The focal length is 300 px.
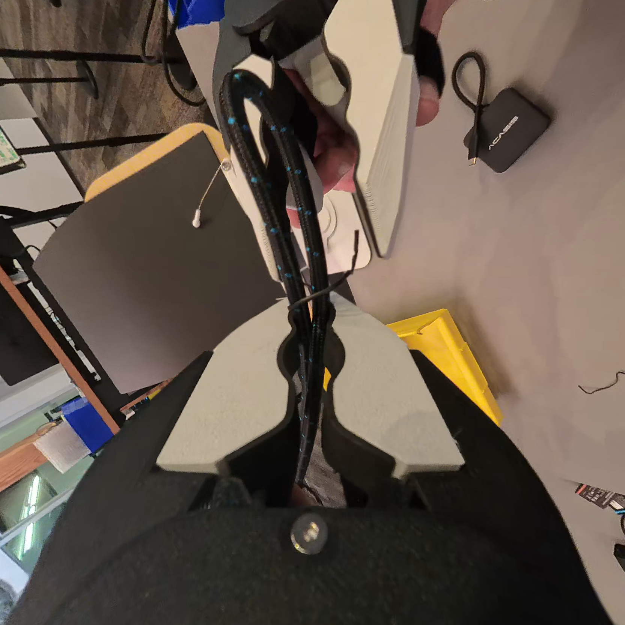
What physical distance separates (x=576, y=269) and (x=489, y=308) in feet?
0.363

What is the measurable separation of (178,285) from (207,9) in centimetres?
39.0

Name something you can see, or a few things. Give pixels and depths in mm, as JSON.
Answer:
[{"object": "black box", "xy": [508, 134], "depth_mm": 331}]

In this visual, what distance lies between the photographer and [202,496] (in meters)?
0.057

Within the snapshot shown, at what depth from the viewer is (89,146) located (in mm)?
1318

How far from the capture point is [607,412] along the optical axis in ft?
1.316

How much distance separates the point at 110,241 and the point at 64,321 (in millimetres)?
1175

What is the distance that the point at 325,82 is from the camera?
0.501 ft

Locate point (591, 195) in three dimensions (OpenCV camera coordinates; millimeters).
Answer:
(289, -120, 319)

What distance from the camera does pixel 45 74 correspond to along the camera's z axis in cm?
303.8

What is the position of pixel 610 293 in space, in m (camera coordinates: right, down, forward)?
(0.338, -0.020, 0.345)

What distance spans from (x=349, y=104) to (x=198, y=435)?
0.117 m

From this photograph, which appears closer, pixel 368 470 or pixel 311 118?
pixel 368 470

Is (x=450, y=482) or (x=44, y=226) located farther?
(x=44, y=226)

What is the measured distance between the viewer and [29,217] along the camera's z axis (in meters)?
1.513

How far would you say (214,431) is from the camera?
0.224 feet

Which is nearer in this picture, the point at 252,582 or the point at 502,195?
the point at 252,582

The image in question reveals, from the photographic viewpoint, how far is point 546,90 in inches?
12.15
